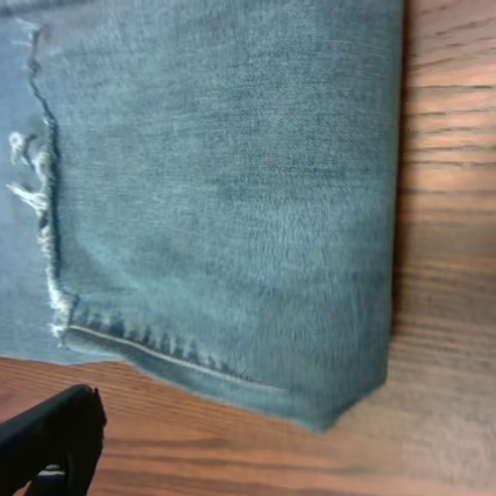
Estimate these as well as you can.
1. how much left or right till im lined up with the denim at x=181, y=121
Left: 5.4cm
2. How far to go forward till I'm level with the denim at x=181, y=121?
11.6cm
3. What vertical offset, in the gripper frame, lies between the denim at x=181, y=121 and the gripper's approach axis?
Up: 4.1cm
